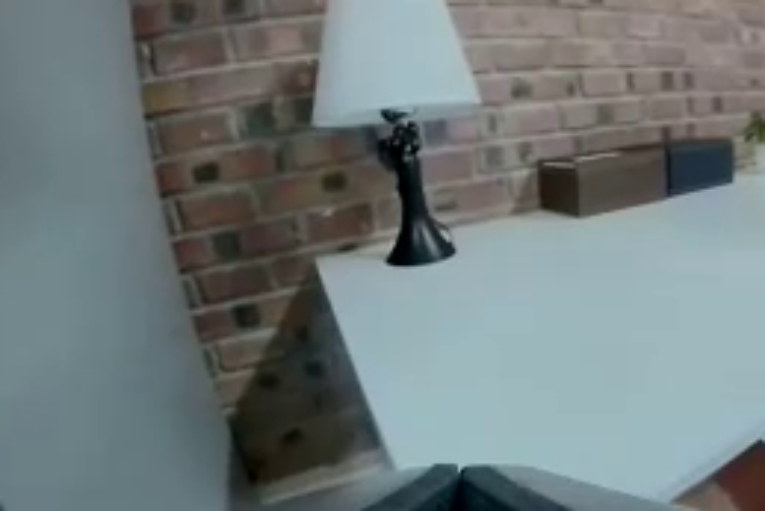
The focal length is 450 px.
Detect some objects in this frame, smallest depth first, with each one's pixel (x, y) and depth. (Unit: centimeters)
brown wooden box: [595, 184]; 69.5 cm
dark blue box: [707, 163]; 78.6 cm

